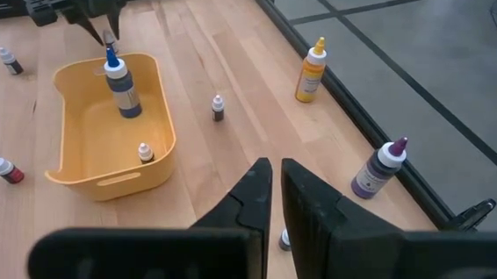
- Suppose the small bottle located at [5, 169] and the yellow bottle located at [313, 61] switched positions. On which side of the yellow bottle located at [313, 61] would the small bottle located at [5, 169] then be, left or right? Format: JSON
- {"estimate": "right"}
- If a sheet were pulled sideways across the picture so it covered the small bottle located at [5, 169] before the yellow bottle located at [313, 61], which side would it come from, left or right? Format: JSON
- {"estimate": "left"}
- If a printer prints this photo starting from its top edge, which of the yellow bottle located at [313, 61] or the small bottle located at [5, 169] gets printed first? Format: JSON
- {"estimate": "the yellow bottle"}
